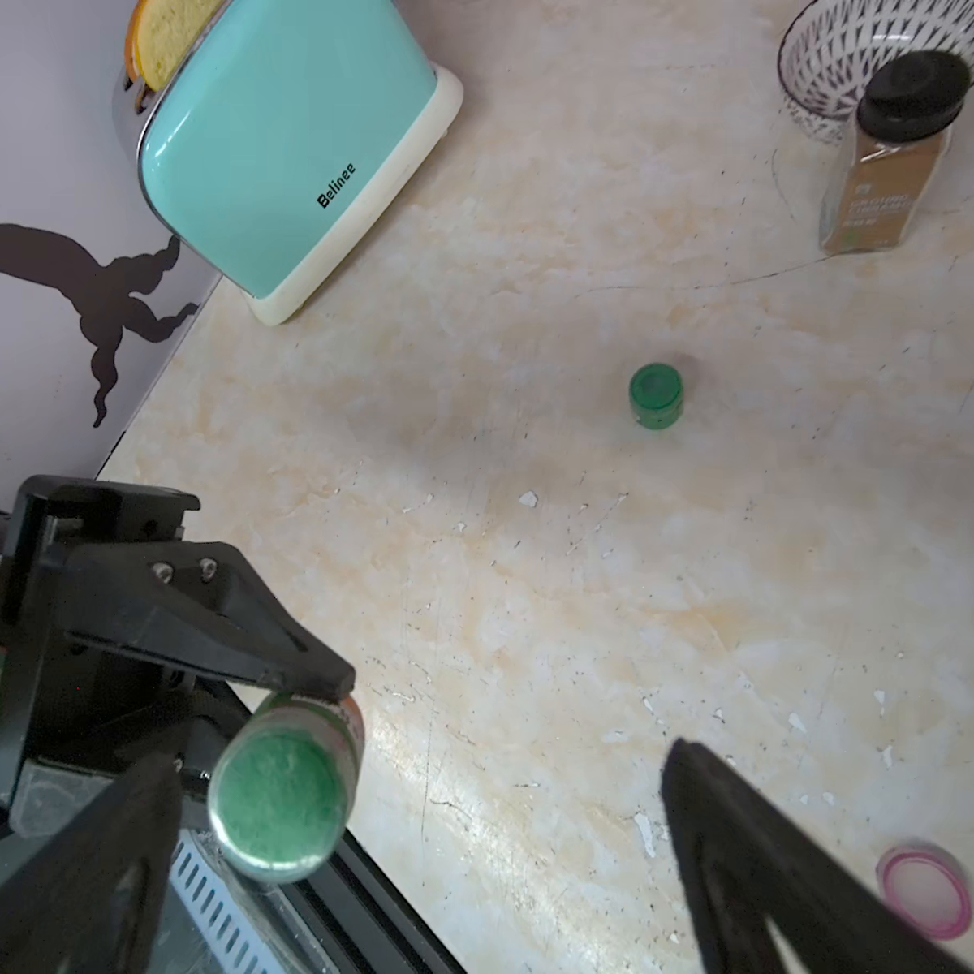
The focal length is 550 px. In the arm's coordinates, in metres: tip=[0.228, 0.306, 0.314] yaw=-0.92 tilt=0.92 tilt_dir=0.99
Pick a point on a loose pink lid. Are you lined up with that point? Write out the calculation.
Loose pink lid: pixel (925, 889)
Where the gripper would land if lowered vertically: (605, 727)
Offset right in the picture: about 0.144 m
Offset up in the picture: about -0.065 m
Picture right, in the arm's axes = (cos(yaw), sin(yaw)) = (cos(-0.92), sin(-0.92)) = (0.606, -0.796)
Picture up, in the arm's axes = (-sin(yaw), cos(yaw)) = (0.796, 0.606)
Move = offset right * picture right + offset up * picture up = 0.144 * (0.606, -0.796) + (-0.065) * (0.796, 0.606) = (0.036, -0.154) m
New position = tip + move = (0.228, 0.306) + (0.036, -0.154) = (0.264, 0.152) m
Distance to move = sqrt(0.036^2 + (-0.154)^2) = 0.158 m
Lined up (within 0.02 m)? 0.158 >= 0.02, so no
